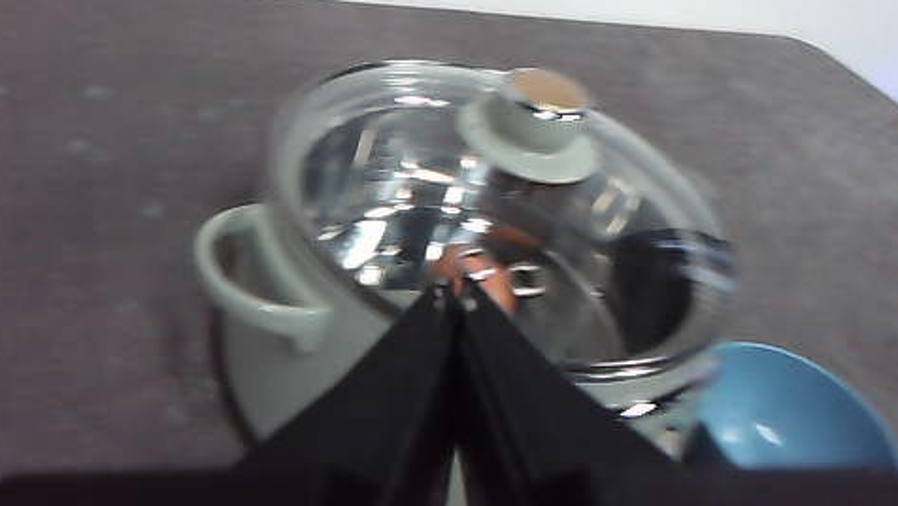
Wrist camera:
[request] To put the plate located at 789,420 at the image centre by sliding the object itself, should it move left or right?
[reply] left
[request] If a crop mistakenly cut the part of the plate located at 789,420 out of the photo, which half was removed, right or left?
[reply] right
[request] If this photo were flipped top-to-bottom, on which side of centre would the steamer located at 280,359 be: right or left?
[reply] left
